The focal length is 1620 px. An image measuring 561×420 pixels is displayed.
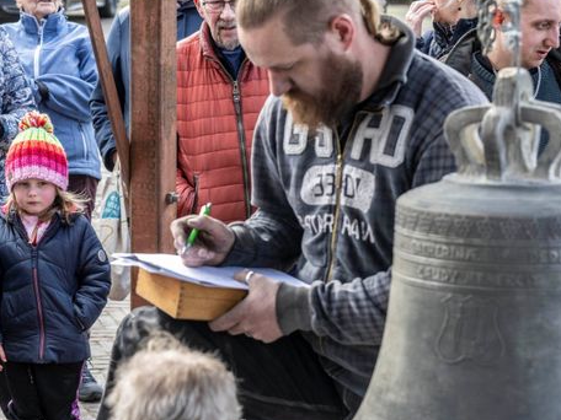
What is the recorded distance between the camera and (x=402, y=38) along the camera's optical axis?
11.8 ft

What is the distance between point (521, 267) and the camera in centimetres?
260

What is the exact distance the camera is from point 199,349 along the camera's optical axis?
364 cm

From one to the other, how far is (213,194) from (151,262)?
2670mm

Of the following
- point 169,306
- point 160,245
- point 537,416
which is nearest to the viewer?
point 537,416

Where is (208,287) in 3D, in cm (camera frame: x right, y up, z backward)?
(-16, -17, -351)

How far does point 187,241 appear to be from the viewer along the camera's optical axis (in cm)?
376

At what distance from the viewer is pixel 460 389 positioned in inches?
106

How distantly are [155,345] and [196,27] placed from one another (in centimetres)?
413

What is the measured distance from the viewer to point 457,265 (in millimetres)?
2651

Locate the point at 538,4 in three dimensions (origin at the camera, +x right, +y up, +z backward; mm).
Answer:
(819, 657, -5244)

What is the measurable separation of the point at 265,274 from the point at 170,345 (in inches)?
12.5

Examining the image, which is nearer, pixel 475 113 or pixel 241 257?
pixel 475 113

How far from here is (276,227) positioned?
3.94 metres

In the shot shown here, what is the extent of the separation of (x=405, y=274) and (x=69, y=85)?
5295mm

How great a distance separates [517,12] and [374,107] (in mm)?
949

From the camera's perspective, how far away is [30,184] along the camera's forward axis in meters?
6.20

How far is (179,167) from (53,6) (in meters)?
2.05

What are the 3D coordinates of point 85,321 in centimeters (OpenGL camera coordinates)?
(-75, -43, -621)

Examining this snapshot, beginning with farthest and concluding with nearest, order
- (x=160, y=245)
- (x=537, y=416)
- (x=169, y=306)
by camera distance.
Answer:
(x=160, y=245) > (x=169, y=306) > (x=537, y=416)

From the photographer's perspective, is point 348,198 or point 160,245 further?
point 160,245

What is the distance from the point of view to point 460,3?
662 centimetres

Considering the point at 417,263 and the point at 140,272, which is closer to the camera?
the point at 417,263
